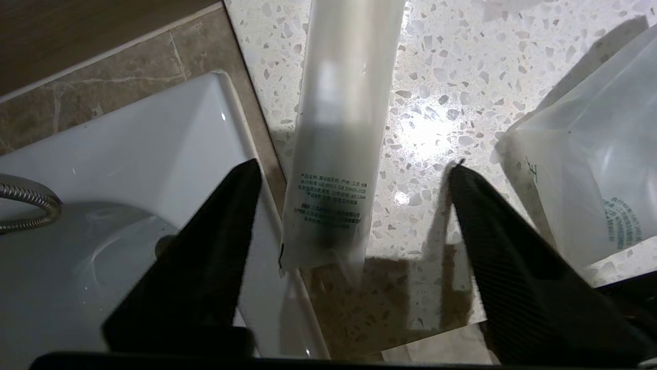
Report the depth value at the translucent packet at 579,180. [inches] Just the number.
4.2
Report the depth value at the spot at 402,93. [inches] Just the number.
5.0
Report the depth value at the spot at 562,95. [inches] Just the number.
4.9
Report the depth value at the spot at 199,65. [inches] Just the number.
16.6
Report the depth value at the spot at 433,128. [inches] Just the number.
5.0
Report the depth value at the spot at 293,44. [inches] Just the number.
5.1
